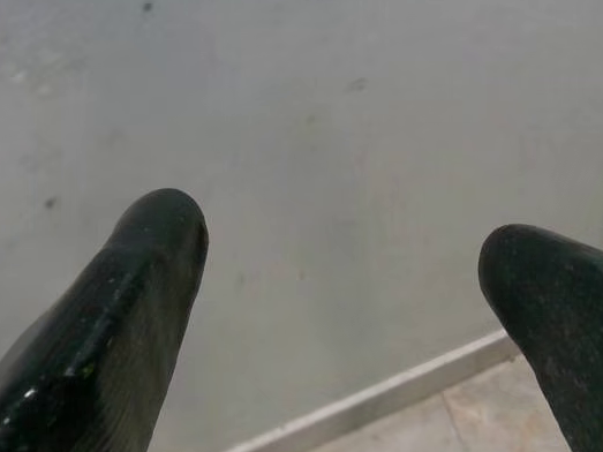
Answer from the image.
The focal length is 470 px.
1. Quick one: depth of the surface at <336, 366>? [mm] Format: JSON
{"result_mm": 869}
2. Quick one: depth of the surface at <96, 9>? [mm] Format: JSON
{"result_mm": 488}
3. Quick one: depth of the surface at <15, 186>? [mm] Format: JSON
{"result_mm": 550}
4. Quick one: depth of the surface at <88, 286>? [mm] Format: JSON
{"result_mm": 68}
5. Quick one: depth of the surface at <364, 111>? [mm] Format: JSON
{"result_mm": 640}
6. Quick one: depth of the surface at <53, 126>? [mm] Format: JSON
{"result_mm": 530}
